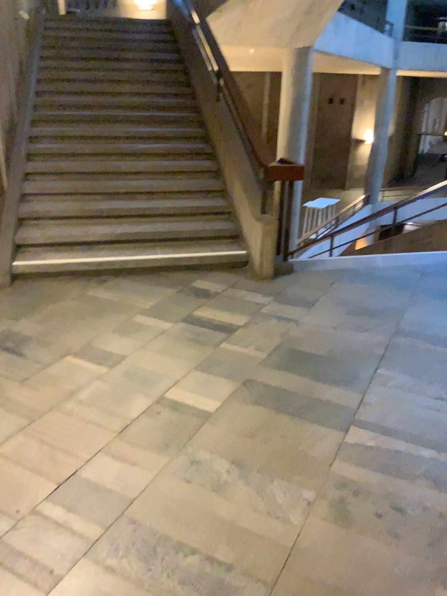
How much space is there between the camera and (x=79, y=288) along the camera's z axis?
384 centimetres

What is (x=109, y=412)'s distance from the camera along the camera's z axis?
7.85 ft

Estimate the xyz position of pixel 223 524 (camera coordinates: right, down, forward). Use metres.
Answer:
(0.00, 0.84, 1.78)

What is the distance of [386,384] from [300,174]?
1976 mm

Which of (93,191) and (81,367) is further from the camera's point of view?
(93,191)

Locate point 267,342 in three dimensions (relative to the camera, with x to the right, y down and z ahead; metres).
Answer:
(0.29, 0.32, 3.13)

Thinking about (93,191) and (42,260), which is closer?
(42,260)

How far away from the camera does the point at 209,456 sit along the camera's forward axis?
6.96 feet

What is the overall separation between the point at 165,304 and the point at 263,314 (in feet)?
2.34

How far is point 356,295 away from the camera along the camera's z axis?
386 cm

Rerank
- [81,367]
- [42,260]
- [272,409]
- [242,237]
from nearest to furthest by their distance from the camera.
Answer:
[272,409], [81,367], [42,260], [242,237]

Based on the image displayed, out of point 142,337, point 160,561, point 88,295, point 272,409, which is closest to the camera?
point 160,561

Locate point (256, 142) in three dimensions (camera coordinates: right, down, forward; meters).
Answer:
(0.29, -1.30, 4.31)

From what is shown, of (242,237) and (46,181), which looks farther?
(46,181)

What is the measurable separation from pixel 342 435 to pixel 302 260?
248 cm

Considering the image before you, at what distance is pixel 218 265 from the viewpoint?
14.3 ft

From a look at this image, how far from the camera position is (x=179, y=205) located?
4.80 m

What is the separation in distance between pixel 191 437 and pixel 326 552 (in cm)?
77

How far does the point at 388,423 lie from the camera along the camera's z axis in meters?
2.34

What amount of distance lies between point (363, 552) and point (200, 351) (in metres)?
1.54

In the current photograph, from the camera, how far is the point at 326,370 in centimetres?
282

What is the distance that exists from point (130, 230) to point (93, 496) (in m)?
2.89

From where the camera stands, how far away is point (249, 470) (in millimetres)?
2045
